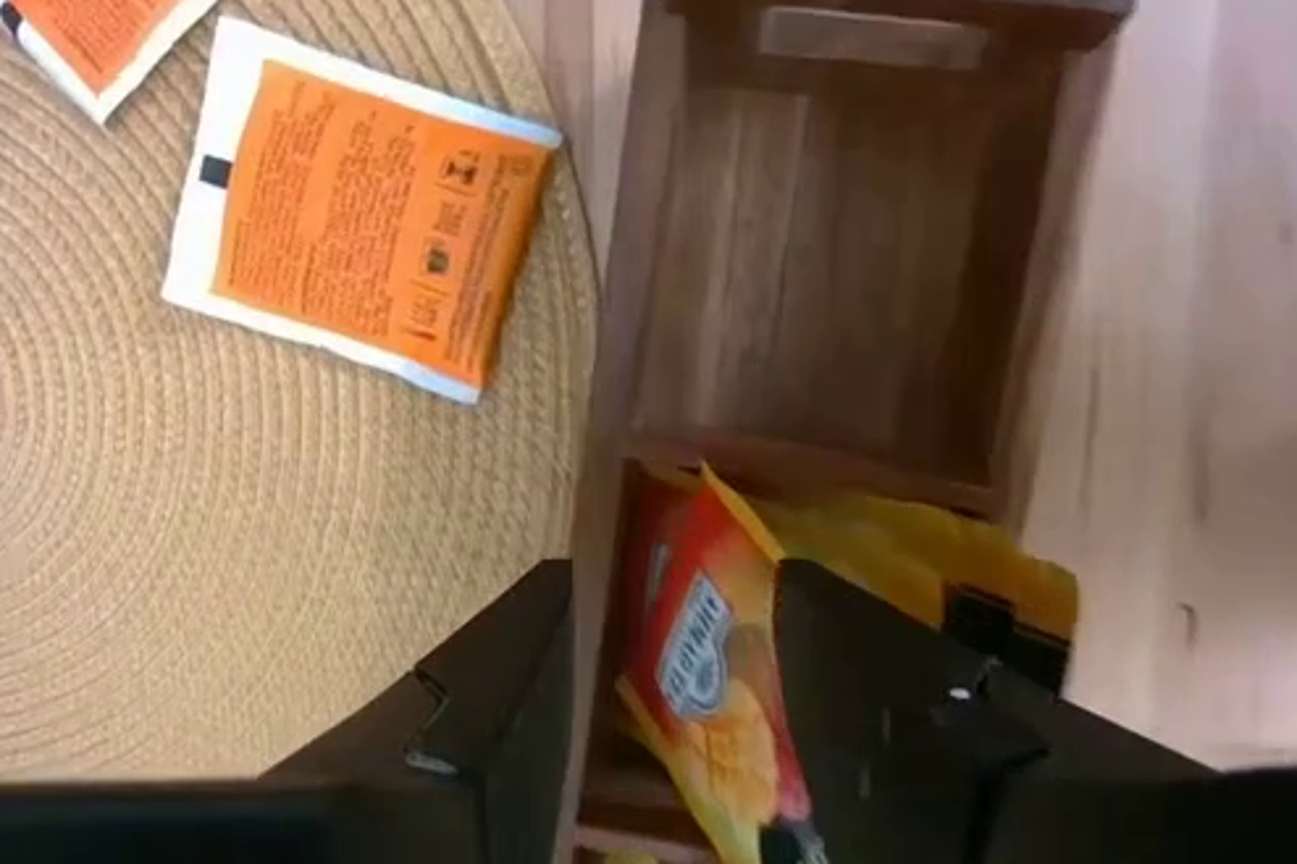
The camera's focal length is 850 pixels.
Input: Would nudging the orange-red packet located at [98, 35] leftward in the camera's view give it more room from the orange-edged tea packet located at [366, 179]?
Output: yes
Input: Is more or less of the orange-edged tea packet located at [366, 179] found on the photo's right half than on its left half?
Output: less
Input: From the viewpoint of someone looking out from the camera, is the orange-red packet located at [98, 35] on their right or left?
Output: left
